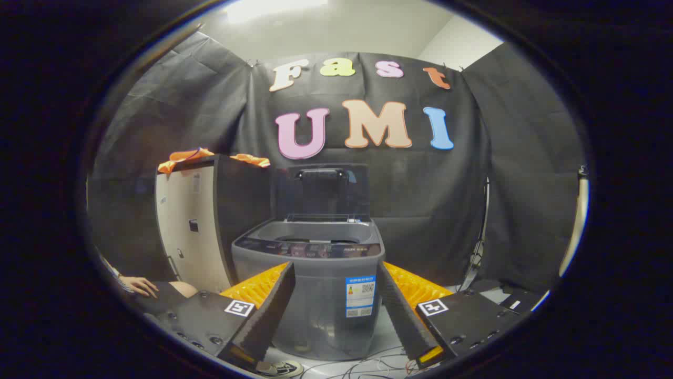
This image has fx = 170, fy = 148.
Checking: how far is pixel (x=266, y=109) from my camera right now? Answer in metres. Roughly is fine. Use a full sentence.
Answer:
The camera depth at pixel (x=266, y=109) is 0.83 m.
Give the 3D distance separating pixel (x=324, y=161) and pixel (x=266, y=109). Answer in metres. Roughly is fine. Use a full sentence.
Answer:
Measured in 3D, the distance from pixel (x=324, y=161) to pixel (x=266, y=109) is 0.53 m.
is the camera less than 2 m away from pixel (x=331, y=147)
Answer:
yes
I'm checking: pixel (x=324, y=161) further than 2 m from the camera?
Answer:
no
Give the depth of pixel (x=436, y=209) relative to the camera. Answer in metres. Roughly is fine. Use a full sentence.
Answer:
From where the picture was taken, pixel (x=436, y=209) is about 0.84 m away.
